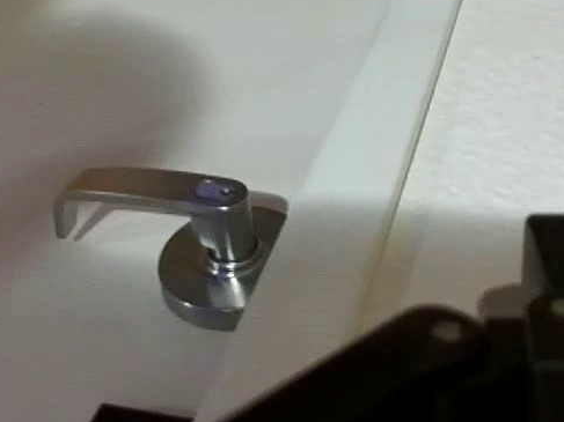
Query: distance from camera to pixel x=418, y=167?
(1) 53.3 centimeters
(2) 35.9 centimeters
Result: (2) 35.9 centimeters
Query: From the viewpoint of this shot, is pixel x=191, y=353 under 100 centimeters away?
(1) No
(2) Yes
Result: (2) Yes
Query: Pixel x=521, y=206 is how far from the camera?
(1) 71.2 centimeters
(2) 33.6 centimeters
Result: (2) 33.6 centimeters
